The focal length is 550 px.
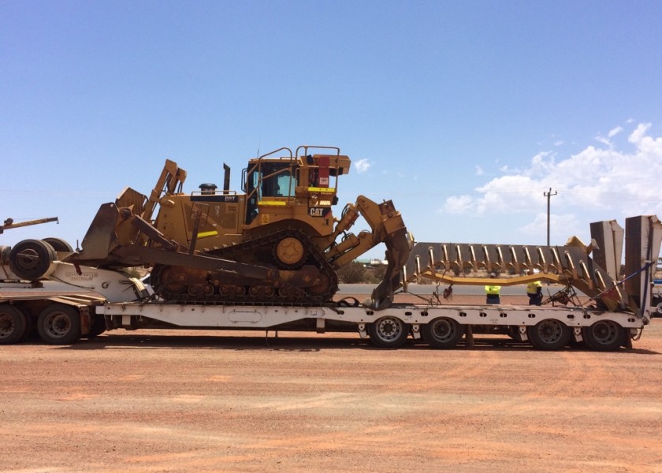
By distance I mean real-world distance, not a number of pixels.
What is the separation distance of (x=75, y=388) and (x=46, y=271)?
5.28 meters

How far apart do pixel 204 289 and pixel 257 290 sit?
1187mm

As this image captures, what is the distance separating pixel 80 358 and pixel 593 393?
886 centimetres

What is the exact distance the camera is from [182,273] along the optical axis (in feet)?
40.8

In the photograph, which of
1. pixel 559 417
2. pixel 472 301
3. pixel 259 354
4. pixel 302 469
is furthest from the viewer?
pixel 472 301

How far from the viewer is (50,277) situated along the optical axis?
41.9ft

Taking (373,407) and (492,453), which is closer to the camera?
(492,453)

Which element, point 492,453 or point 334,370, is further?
point 334,370

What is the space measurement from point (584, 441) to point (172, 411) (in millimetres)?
4837

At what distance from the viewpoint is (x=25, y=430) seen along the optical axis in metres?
6.19

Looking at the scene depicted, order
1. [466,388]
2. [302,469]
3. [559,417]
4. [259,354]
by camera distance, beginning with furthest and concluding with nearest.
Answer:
[259,354] → [466,388] → [559,417] → [302,469]

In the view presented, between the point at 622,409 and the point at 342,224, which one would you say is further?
the point at 342,224

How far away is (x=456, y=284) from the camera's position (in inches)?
527

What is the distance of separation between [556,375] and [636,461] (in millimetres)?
4134

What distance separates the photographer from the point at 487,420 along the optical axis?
6.78 meters

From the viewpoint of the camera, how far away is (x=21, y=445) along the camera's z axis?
224 inches

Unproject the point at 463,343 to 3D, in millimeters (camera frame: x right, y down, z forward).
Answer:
(3206, 2578, 13383)

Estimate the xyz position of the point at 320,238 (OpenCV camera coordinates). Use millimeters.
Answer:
(-245, 45, 12789)

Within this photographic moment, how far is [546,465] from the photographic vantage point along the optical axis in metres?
5.30

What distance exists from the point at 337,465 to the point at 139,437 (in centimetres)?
225

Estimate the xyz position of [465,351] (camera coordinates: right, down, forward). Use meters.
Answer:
(2.91, 2.48, 12.00)

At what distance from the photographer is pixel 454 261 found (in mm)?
13484

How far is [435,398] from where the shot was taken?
307 inches
